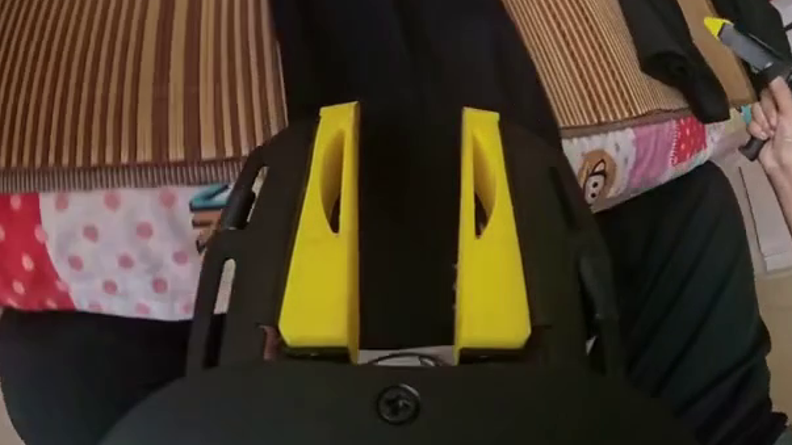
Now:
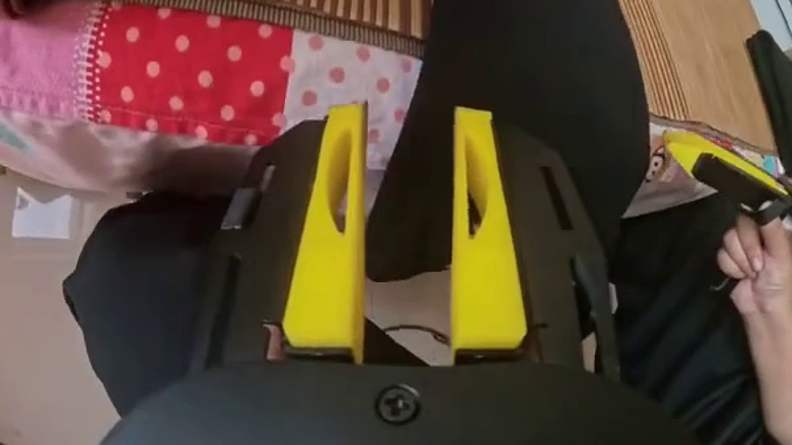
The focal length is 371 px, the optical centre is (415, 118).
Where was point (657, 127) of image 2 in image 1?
[592, 144]
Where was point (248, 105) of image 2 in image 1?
[36, 285]
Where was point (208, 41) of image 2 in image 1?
out of view
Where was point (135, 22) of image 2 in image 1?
out of view
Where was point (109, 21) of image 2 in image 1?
out of view
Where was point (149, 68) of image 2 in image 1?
out of view
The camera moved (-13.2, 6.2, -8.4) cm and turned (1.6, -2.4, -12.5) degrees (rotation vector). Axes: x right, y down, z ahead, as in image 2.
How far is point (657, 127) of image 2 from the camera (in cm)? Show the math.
Same point in image 1: (592, 144)
Lens distortion: too large to triangulate
Depth by eye: about 41.8 cm
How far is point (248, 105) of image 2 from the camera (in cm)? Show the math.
Same point in image 1: (36, 285)
Lens distortion: too large to triangulate
Depth by eye: about 22.9 cm
